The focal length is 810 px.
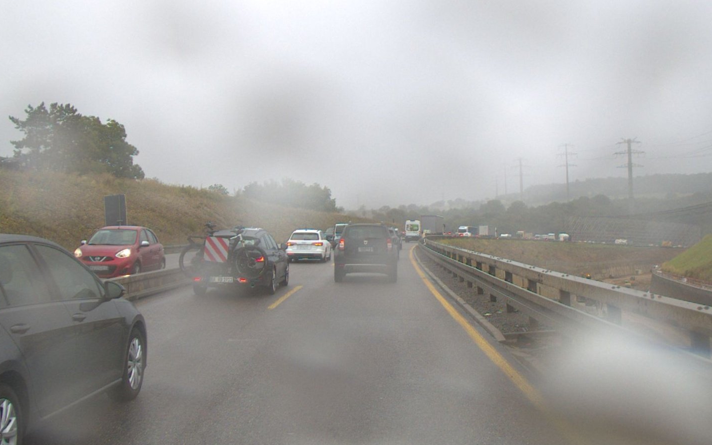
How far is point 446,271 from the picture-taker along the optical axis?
26.5 metres

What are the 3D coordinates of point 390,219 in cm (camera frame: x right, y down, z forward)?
(95, -7, 2214)

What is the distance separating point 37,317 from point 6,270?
1.14ft

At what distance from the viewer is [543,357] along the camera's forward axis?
29.5 ft

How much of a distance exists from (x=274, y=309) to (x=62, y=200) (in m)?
47.6

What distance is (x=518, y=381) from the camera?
8.00 m

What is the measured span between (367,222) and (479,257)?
218 inches

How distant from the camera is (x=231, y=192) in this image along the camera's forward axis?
16.7m

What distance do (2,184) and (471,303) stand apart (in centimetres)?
4688

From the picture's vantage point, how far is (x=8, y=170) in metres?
63.2

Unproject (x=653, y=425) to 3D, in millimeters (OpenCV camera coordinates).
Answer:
(2174, 1411, 5800)

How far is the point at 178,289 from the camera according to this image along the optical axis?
54.3ft

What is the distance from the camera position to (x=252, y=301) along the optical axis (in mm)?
16821

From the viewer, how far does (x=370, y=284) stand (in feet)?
72.0

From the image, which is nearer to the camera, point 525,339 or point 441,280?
point 525,339

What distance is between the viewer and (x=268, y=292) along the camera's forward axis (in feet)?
54.8

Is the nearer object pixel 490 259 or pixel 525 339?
pixel 525 339

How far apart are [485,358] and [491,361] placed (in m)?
0.22

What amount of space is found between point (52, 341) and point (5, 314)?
444 mm

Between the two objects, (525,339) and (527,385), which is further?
(525,339)

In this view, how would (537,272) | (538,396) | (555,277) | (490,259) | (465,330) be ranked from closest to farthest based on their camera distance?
(538,396) < (555,277) < (537,272) < (465,330) < (490,259)

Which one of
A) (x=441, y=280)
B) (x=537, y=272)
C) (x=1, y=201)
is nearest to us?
(x=537, y=272)

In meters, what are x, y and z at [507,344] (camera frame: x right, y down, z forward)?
(2.03, 1.56, 10.70)
